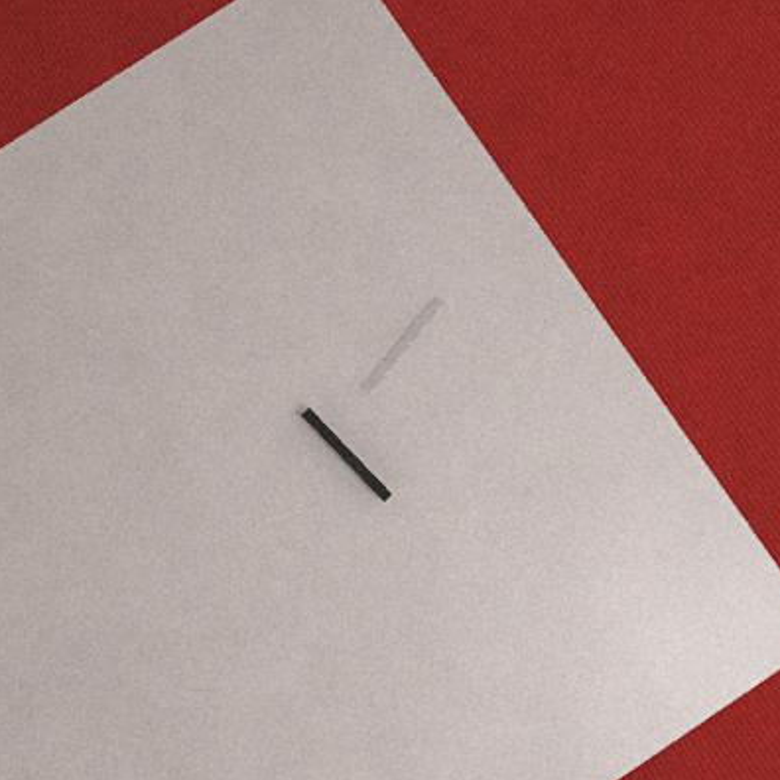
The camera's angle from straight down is 10 deg.
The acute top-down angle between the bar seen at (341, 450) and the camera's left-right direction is 46 deg.
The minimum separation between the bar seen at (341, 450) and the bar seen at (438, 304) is 4cm.
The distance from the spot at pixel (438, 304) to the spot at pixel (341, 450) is 15cm.
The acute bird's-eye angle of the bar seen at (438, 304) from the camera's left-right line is 51 deg.
